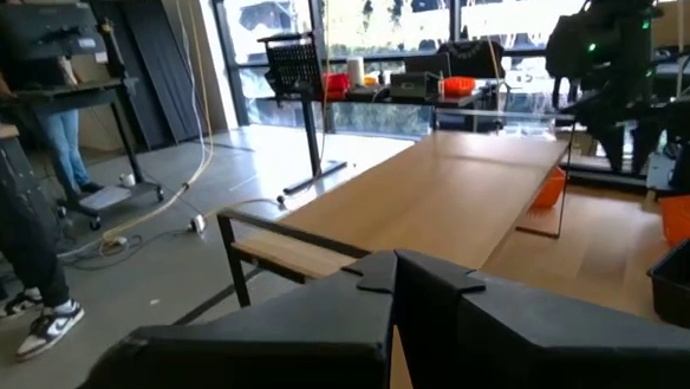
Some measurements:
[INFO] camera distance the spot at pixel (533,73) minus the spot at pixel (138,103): -1.6 m
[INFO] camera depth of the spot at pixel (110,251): 2.7 m
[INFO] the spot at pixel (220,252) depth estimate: 2.5 m
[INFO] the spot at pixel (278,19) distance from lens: 4.5 m
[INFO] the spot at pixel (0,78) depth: 2.7 m
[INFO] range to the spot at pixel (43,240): 1.9 m
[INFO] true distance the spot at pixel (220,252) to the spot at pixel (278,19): 3.1 m
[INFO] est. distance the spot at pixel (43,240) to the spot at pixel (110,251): 0.8 m
